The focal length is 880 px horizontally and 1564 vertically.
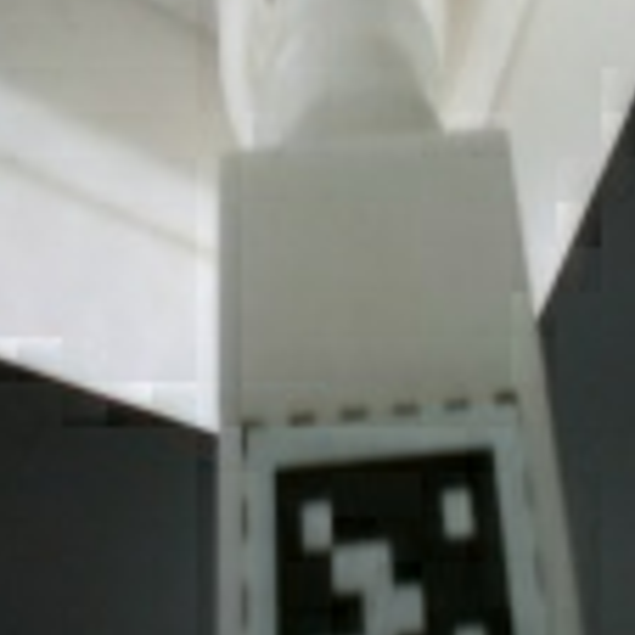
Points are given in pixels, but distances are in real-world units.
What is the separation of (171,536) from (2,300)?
2.93 inches

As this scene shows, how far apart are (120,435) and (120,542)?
0.019 meters

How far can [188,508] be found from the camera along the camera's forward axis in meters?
0.202

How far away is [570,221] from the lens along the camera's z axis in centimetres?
14.8

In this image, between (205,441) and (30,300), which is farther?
(205,441)

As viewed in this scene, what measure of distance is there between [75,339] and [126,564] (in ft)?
0.231

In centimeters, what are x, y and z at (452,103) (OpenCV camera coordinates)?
(2.1, -1.9, 13.9)

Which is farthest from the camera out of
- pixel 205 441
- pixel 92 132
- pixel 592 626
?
pixel 592 626

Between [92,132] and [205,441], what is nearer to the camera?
[92,132]

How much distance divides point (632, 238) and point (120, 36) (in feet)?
0.364

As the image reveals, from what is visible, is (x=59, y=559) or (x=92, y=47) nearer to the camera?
(x=92, y=47)

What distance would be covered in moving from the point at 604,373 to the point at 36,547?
132 mm

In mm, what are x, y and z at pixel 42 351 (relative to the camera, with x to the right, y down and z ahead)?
(-44, 3, 142)

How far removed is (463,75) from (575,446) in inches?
3.74

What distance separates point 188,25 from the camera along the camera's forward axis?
0.505 feet

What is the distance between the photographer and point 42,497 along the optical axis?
19.5 centimetres

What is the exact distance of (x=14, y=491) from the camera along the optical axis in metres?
0.193

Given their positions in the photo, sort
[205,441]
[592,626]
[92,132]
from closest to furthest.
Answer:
1. [92,132]
2. [205,441]
3. [592,626]

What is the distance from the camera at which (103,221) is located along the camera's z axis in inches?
5.33

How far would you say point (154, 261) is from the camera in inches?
5.48

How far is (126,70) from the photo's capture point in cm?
14.0

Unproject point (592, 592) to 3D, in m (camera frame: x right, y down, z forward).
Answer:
(0.074, 0.042, 0.236)

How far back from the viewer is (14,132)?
128 millimetres
